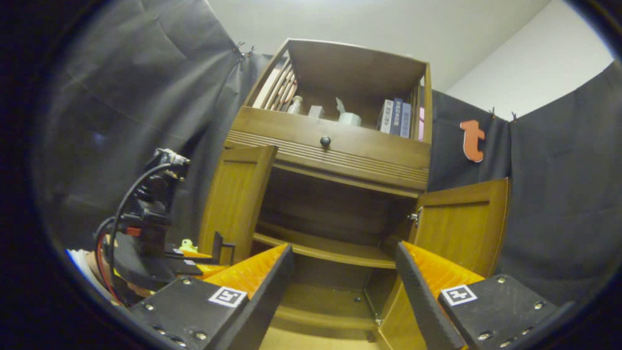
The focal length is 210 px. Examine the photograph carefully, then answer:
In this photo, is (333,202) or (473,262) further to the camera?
(333,202)

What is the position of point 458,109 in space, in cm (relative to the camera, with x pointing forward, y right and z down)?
(87.4, 84.6, -43.1)

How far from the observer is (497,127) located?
80.5 centimetres

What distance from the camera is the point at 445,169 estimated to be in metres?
0.819

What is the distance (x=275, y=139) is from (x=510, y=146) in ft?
4.370

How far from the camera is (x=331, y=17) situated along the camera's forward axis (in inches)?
53.44

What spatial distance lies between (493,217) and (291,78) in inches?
38.32

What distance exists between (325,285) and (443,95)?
134.0 centimetres

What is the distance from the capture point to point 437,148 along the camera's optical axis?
33.13 inches

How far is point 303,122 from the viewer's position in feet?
1.686

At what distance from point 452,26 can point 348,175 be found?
201.6cm

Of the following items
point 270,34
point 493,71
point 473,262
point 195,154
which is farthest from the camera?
point 270,34

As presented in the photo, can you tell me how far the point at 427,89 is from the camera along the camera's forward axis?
54.2 centimetres

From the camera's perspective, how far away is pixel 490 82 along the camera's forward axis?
1072mm

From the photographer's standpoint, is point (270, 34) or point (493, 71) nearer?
point (493, 71)

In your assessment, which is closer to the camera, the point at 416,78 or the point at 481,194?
the point at 481,194

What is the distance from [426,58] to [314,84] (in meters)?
1.628

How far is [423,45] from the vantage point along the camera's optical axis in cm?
138.6

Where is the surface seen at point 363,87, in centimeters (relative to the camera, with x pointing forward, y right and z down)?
(84.1, 23.9, -47.0)

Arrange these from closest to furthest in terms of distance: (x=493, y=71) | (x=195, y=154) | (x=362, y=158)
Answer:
(x=362, y=158) < (x=195, y=154) < (x=493, y=71)

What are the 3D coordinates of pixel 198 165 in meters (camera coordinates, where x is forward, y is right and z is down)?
(0.820, -0.526, -0.041)

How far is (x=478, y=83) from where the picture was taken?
1.262 m

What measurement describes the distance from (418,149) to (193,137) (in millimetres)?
904
